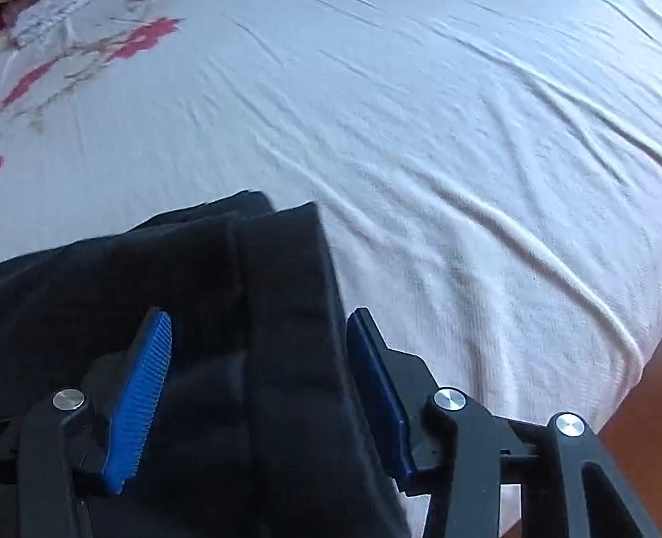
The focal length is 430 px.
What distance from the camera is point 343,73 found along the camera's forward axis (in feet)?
1.069

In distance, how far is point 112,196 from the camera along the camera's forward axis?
0.956 feet

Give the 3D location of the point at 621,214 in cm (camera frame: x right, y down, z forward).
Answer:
(18.3, -2.6, 21.9)

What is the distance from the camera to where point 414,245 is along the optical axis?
22.9 centimetres

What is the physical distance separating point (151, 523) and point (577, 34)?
47.6 centimetres

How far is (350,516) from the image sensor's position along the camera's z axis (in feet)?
0.424

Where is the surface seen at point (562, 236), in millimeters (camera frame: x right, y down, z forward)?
(133, -14, 217)

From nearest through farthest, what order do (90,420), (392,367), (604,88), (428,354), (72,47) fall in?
1. (90,420)
2. (392,367)
3. (428,354)
4. (604,88)
5. (72,47)

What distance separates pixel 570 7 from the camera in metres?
0.340

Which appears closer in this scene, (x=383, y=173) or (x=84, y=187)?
(x=383, y=173)

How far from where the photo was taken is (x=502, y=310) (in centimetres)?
20.3

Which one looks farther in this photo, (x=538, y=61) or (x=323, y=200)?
(x=538, y=61)

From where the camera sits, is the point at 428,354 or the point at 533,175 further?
the point at 533,175

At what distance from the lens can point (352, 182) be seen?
0.851 feet

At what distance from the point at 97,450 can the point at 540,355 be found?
19.3cm

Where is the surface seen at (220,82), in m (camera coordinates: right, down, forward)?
(-0.098, -0.168, 0.351)

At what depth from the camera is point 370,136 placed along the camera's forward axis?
10.96 inches

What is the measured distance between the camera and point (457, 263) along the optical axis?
220 millimetres

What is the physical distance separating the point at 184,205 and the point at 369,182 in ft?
0.404

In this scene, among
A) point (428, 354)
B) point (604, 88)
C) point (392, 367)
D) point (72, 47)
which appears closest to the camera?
point (392, 367)

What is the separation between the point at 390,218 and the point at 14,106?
1.817 ft

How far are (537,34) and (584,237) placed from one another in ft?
0.734

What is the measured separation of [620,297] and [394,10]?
0.342 m
